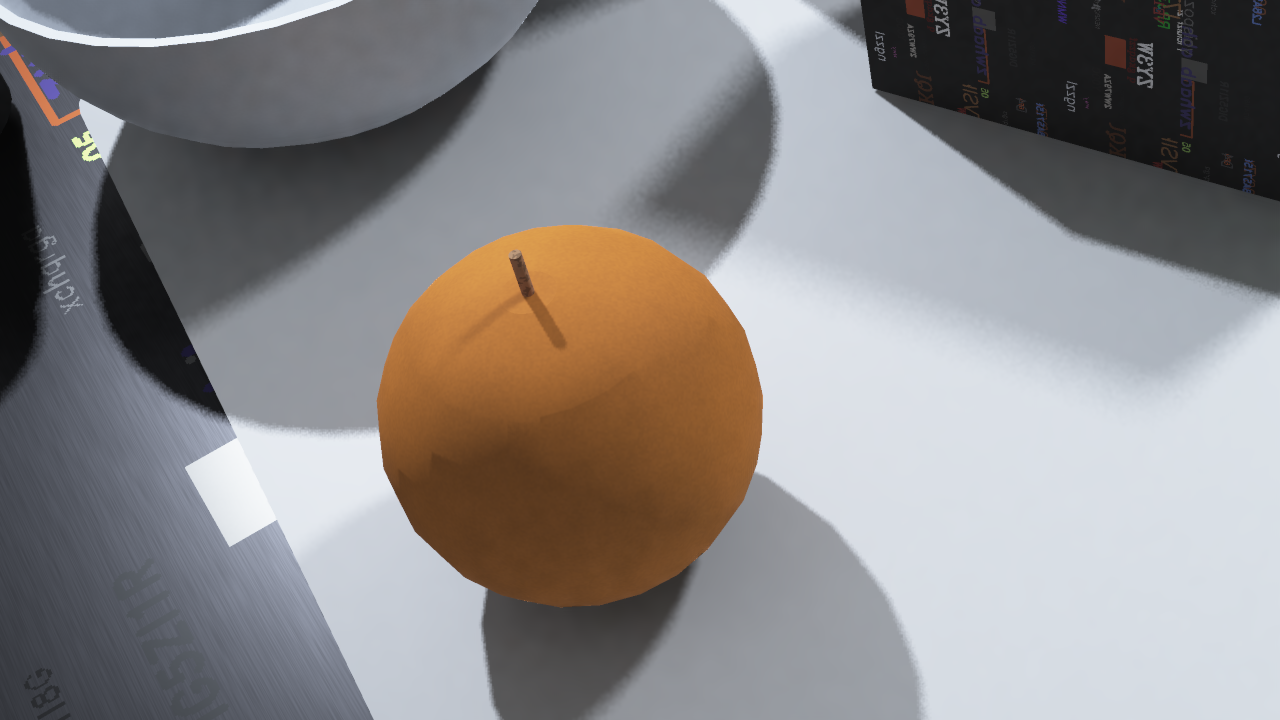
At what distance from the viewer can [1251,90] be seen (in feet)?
1.317

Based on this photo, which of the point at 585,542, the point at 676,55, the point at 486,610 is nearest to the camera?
the point at 585,542

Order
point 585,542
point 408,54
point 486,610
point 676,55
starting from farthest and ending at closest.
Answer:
point 676,55, point 408,54, point 486,610, point 585,542

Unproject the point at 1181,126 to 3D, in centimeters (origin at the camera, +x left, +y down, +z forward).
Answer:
(-12.4, -5.4, 42.1)

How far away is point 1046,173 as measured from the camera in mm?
442

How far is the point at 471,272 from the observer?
1.166ft

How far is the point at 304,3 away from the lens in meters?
0.546

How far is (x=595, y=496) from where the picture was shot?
336mm

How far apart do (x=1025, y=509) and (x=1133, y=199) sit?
94 mm

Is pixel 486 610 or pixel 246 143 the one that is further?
pixel 246 143

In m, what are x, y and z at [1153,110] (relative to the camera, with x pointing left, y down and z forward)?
(-0.118, -0.058, 0.422)

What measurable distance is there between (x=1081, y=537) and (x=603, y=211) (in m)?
0.155

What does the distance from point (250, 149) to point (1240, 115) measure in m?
0.263

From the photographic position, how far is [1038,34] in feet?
1.400

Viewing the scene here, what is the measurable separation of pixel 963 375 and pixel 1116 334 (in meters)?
0.035

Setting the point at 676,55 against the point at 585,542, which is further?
the point at 676,55

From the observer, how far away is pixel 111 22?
1.729 ft

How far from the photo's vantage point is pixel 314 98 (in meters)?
0.446

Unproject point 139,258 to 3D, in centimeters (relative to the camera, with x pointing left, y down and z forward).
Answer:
(13.4, -2.7, 48.9)

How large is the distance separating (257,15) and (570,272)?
0.240 m

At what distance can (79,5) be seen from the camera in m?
0.522

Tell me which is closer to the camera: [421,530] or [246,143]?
[421,530]

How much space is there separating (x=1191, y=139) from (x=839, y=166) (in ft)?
0.280
